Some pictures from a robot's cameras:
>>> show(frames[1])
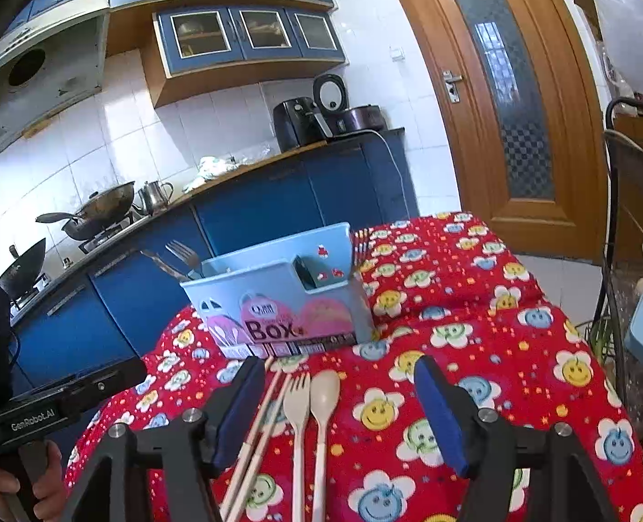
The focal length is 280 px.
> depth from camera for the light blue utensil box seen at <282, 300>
0.258 m.
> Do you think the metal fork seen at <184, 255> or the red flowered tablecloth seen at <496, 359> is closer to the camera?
The red flowered tablecloth.
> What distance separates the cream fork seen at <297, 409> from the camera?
0.201 m.
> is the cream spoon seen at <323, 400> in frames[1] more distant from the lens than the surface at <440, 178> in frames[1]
No.
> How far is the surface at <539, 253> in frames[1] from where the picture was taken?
1.177 m.
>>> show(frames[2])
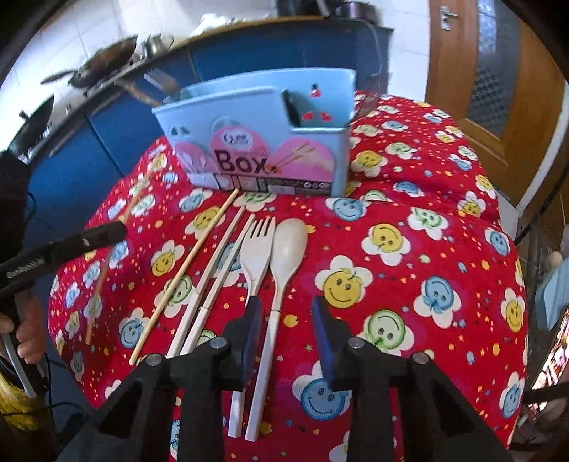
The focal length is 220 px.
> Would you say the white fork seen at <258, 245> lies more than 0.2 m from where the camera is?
No.
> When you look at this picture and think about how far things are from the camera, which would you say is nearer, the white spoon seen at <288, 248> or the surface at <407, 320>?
The surface at <407, 320>.
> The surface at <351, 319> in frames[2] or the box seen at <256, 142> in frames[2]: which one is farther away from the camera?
The box seen at <256, 142> in frames[2].
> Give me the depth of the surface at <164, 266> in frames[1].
0.278 m.
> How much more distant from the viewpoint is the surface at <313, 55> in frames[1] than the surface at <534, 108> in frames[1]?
0.370 m.
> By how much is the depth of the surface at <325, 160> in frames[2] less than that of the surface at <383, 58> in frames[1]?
1.127 m.
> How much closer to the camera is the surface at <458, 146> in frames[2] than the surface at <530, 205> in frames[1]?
0.910 m.
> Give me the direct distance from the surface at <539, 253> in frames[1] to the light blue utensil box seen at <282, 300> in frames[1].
1.516 m.
